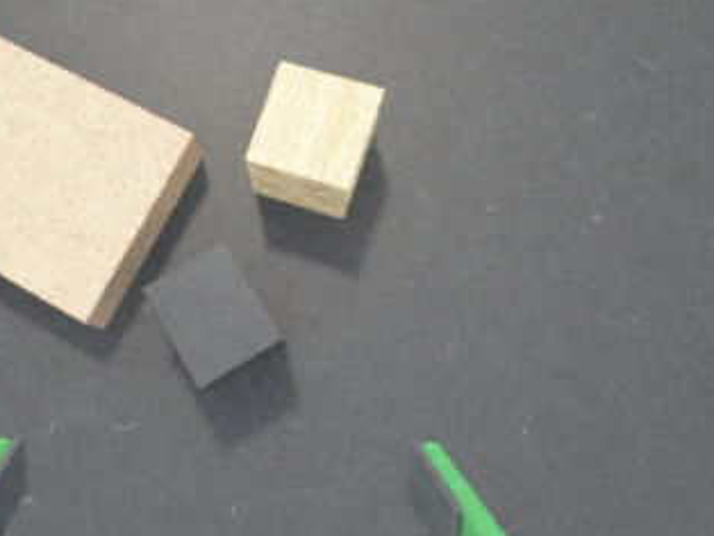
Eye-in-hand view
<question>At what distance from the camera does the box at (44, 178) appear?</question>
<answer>Approximately 13.2 in</answer>
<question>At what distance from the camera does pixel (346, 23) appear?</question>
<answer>Approximately 15.8 in</answer>
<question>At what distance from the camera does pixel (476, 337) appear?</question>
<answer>Approximately 14.6 in</answer>
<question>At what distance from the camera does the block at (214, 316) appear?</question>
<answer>Approximately 12.2 in</answer>
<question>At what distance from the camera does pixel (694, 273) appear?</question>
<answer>Approximately 15.2 in</answer>
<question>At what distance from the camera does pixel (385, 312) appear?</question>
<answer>Approximately 14.5 in</answer>
